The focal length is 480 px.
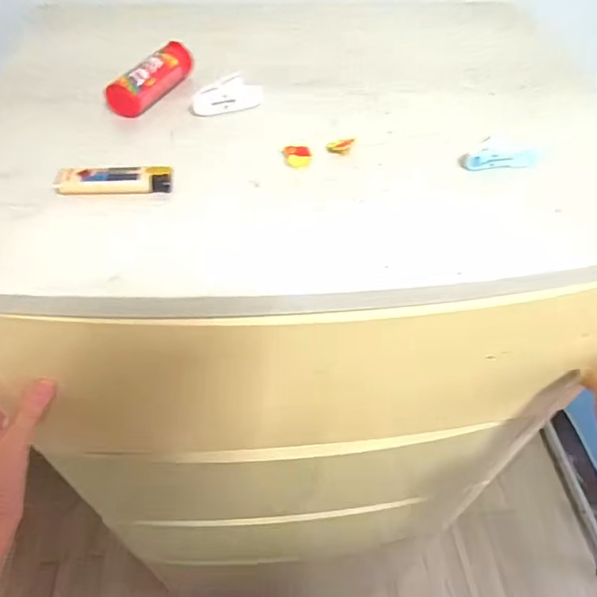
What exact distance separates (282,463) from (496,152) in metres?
0.90

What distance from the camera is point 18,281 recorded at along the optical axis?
1.001 ft

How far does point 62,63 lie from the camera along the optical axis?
0.44 m

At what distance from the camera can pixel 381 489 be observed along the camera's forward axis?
1.10 meters

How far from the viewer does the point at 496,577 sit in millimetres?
1333

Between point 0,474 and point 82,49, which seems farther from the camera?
point 82,49

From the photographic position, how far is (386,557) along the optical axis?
1360 mm

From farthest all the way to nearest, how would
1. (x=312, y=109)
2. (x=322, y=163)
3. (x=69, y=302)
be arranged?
(x=312, y=109) → (x=322, y=163) → (x=69, y=302)

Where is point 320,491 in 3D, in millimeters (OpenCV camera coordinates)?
(50, 444, 1111)

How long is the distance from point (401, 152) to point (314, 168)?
0.07m

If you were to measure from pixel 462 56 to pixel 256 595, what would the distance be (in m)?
1.41

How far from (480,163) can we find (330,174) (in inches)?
4.76

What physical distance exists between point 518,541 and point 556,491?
187 mm

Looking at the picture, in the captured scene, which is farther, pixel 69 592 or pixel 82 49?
pixel 69 592

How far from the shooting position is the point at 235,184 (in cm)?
36.6

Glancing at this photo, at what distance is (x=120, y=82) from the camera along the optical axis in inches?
16.15

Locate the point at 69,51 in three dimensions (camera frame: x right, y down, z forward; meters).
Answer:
(-0.217, -0.234, 0.457)

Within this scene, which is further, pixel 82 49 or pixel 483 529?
pixel 483 529

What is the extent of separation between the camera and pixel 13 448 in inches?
14.50

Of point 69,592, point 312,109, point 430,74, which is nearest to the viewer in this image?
point 312,109

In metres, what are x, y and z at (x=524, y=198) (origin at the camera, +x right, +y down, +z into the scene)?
(0.174, -0.077, 0.371)

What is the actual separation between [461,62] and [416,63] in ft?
0.16

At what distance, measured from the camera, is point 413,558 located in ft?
4.46
